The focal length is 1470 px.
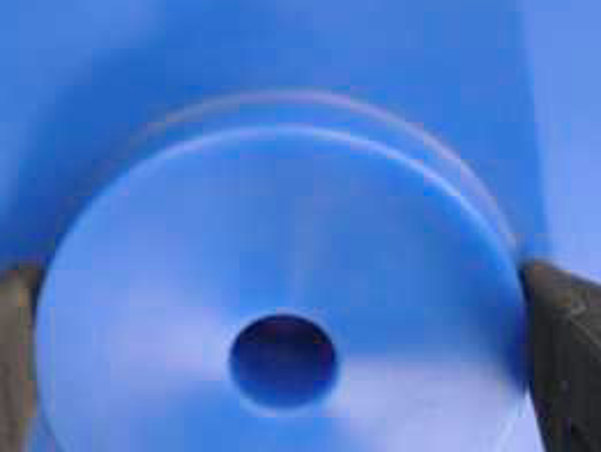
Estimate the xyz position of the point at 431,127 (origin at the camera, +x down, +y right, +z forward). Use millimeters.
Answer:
(-11, 15, 171)

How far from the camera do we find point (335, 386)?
0.166 metres

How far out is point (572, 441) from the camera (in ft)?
0.463

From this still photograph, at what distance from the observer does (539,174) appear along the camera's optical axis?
17.4 cm

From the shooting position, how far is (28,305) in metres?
0.157

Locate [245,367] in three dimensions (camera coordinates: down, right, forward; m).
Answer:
(0.016, -0.006, 0.170)

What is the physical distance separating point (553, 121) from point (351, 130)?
0.028 meters

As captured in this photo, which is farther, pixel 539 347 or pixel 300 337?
pixel 300 337

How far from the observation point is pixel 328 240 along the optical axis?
0.162m

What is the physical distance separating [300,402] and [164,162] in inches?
1.26

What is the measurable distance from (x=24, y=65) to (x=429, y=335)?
0.183 ft

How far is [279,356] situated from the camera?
173mm

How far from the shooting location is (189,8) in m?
0.167

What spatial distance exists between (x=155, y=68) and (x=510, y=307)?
1.92 inches

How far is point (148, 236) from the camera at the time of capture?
6.35 inches

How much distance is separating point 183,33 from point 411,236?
0.115 ft

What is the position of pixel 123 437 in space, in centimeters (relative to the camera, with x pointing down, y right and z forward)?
(2.4, -2.0, 16.7)

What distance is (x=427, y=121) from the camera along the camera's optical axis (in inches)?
6.72

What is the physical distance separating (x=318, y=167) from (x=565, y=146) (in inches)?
1.28

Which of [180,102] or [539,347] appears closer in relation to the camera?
[539,347]
